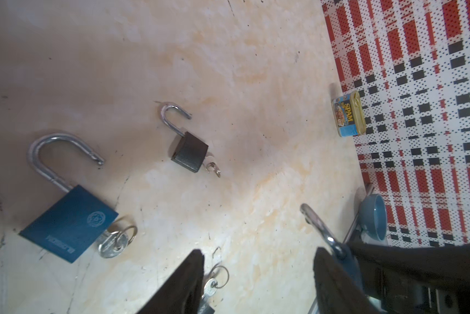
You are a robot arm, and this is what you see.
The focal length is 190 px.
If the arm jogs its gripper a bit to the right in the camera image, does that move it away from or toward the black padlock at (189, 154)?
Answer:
away from
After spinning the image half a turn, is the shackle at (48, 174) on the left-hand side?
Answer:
no
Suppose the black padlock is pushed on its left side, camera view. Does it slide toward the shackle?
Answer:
no
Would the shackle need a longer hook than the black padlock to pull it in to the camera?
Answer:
no
